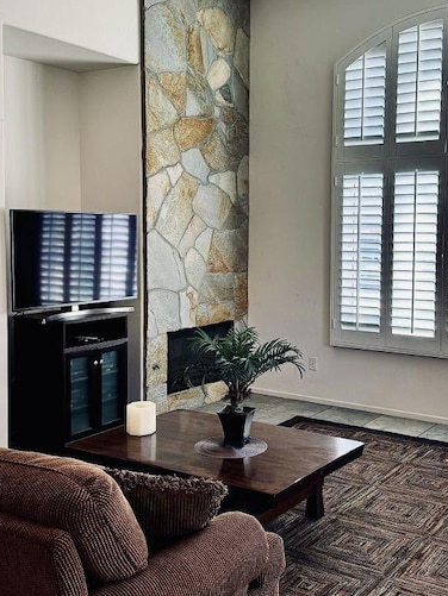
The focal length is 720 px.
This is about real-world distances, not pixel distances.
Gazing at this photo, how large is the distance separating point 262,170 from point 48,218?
89.2 inches

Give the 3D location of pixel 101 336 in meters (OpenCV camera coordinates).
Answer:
(-0.84, 0.26, 5.06)

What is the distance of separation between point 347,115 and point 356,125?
12 centimetres

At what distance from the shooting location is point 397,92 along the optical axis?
5.31 meters

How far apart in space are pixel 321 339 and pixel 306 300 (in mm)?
348

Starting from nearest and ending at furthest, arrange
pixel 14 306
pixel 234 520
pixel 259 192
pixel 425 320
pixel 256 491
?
pixel 234 520
pixel 256 491
pixel 14 306
pixel 425 320
pixel 259 192

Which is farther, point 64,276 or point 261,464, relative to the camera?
point 64,276

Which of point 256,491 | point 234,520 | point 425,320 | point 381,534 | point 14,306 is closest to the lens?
point 234,520

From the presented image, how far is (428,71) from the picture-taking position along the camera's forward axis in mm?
5146

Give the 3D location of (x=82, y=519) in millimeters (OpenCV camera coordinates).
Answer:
(-319, 502, 1682)

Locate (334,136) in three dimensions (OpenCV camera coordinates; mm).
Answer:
(877, -1290, 5688)

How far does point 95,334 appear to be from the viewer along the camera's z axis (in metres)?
5.06

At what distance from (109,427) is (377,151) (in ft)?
9.29

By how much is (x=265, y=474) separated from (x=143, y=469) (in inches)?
21.8

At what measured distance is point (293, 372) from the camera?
610cm

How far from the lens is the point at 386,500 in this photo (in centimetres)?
385

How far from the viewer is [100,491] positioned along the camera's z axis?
173cm

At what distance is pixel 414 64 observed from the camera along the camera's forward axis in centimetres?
520

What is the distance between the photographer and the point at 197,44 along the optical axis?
18.3 feet

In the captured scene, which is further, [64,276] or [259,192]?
[259,192]

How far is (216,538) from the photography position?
203cm

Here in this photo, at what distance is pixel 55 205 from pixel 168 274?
38.4 inches

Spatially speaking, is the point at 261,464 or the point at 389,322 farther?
the point at 389,322
